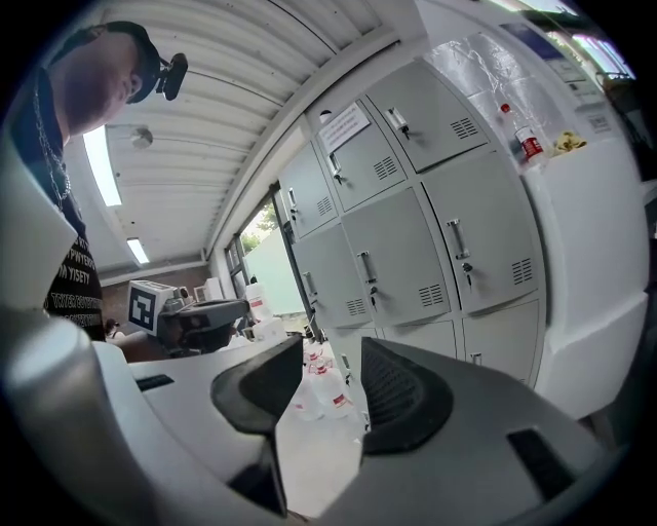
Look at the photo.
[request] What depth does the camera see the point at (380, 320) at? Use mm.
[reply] 508
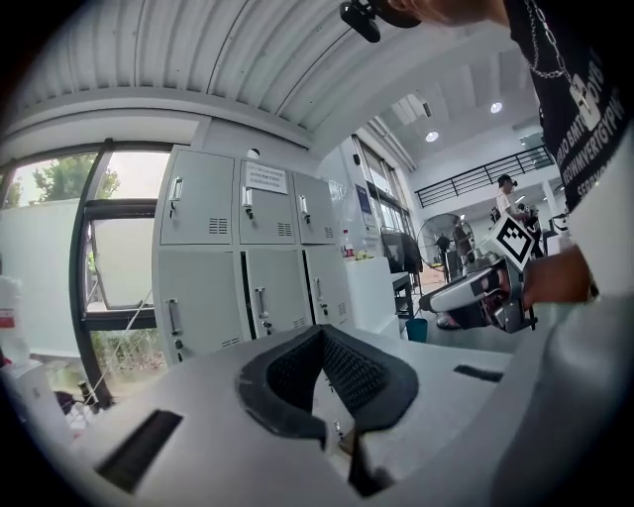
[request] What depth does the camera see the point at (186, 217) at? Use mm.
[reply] 437
